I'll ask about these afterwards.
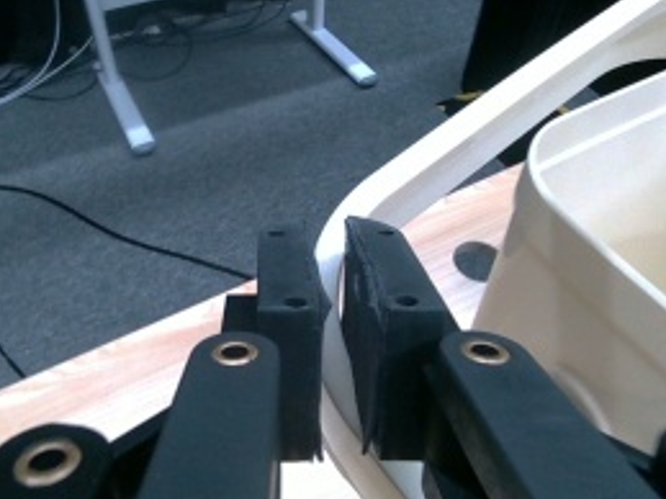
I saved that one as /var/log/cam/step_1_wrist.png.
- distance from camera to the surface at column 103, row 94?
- 170.5 centimeters
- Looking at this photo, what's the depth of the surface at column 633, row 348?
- 18.7 centimeters
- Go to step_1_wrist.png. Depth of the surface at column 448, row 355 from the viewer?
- 7.4 centimeters
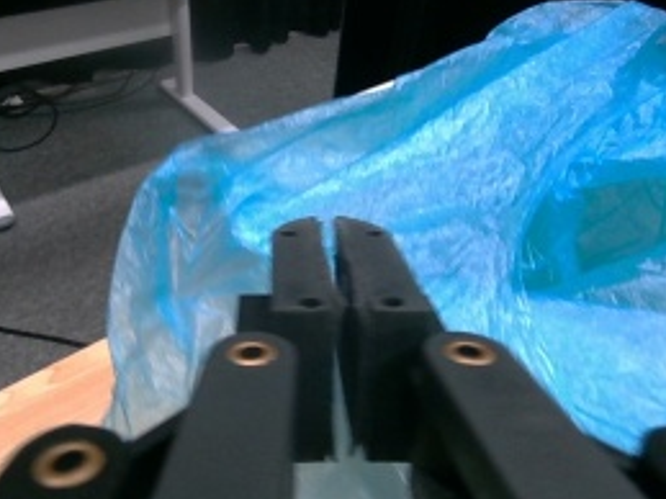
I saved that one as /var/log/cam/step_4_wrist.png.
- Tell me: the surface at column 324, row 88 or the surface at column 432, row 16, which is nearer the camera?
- The surface at column 432, row 16
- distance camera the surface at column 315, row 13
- 251.3 centimeters
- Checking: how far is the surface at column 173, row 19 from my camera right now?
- 178.4 centimeters
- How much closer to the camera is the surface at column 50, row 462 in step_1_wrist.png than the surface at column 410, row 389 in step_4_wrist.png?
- 2.3 centimeters
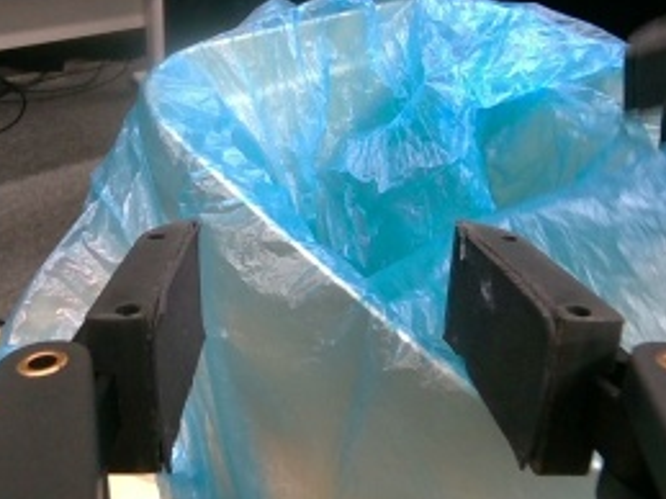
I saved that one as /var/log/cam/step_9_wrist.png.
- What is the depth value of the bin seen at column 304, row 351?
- 11.7 centimeters
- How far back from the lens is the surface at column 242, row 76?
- 18.2 centimeters
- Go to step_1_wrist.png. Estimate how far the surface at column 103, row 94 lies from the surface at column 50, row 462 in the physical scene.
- 186.6 centimeters
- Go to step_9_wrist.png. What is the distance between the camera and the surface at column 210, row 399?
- 13.0 centimeters
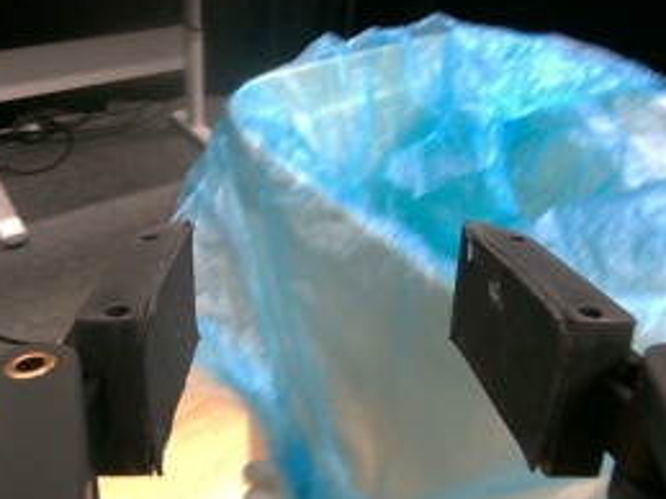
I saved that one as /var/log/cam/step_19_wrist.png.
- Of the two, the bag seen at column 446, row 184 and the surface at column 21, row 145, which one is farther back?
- The surface at column 21, row 145
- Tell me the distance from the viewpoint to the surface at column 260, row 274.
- 16.9 centimeters
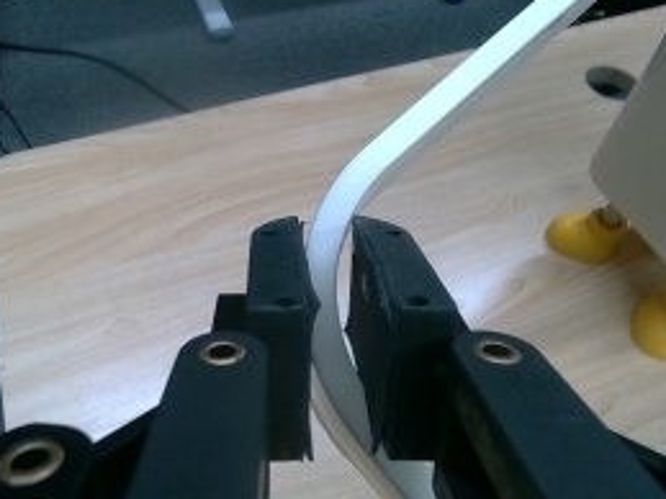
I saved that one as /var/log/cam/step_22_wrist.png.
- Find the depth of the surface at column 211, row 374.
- 6.6 centimeters
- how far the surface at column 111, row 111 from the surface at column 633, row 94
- 125.5 centimeters
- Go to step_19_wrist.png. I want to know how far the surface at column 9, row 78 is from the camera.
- 155.2 centimeters
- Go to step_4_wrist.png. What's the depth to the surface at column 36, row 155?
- 162.3 centimeters
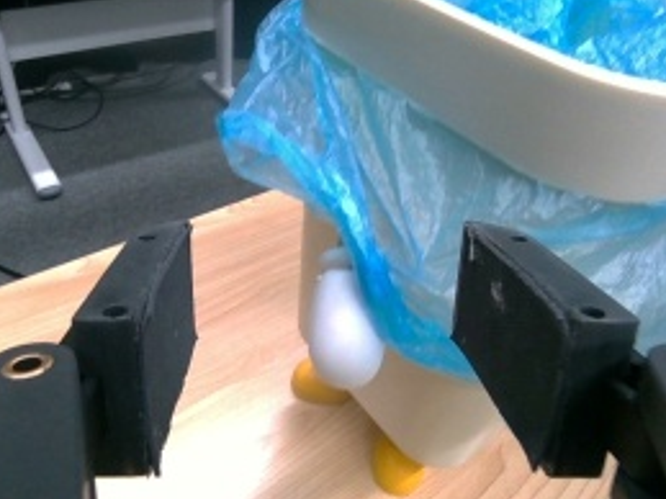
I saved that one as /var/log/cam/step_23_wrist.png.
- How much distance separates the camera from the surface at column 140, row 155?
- 169.8 centimeters
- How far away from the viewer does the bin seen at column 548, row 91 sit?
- 15.9 centimeters
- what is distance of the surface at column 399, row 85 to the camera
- 19.8 centimeters
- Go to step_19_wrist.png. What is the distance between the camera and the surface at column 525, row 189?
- 23.9 centimeters
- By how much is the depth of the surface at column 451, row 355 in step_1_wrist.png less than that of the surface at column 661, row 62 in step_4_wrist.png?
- 12.1 centimeters
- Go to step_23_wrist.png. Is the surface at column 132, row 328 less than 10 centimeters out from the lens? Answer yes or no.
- Yes
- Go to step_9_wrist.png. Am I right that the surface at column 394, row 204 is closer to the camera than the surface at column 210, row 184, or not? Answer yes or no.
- No
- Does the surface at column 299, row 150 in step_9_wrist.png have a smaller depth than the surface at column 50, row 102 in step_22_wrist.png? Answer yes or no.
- Yes
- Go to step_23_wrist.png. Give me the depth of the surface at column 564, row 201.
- 17.2 centimeters
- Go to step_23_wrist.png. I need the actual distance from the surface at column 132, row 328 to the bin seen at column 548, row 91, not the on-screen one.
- 13.4 centimeters
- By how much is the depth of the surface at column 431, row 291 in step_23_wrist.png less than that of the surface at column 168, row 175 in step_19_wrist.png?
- 160.8 centimeters
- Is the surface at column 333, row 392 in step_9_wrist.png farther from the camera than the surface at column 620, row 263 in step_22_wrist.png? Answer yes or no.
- No
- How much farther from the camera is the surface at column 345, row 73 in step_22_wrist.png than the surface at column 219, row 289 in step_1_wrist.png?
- 23.4 centimeters
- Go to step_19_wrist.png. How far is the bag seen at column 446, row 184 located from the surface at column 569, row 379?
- 16.8 centimeters
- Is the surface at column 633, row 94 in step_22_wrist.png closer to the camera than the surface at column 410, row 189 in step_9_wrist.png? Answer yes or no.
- No
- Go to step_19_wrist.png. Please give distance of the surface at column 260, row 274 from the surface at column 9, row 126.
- 208.3 centimeters
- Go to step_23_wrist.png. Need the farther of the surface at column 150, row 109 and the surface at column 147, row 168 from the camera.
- The surface at column 150, row 109
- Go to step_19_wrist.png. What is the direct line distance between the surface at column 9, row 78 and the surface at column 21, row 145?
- 32.0 centimeters
